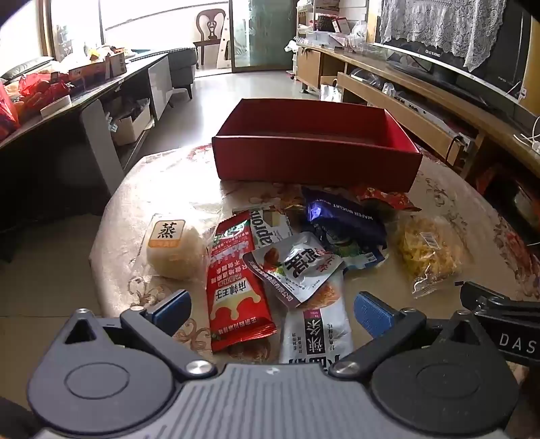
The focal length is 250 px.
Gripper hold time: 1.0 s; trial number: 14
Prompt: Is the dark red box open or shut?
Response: The dark red box is open at the top.

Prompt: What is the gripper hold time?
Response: The gripper hold time is 1.0 s.

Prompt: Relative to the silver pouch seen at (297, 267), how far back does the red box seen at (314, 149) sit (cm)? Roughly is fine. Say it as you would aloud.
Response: eight centimetres

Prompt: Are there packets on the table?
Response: Yes, several packets are lying on the table.

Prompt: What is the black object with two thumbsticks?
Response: A game controller

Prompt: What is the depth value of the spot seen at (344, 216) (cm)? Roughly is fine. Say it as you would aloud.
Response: twenty-five centimetres

